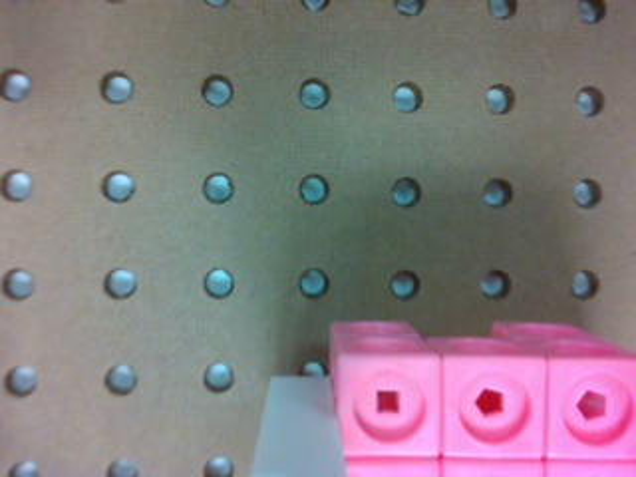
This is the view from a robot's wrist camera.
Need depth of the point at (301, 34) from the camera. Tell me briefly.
The point at (301, 34) sits about 160 mm away.
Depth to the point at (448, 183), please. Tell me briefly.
The point at (448, 183) sits about 166 mm away.
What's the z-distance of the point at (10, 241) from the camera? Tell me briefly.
Its depth is about 156 mm.
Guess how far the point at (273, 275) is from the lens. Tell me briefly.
It's about 163 mm away.
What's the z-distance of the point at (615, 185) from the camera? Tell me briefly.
The camera is 171 mm from the point at (615, 185).
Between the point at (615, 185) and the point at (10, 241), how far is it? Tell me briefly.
162 mm
